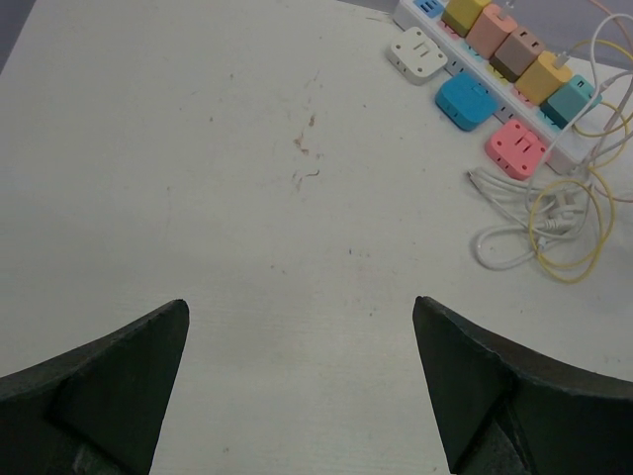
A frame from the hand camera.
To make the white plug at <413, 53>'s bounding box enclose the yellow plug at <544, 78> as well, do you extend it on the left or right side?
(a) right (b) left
a
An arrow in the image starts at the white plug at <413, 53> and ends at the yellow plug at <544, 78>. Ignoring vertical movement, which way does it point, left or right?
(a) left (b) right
b
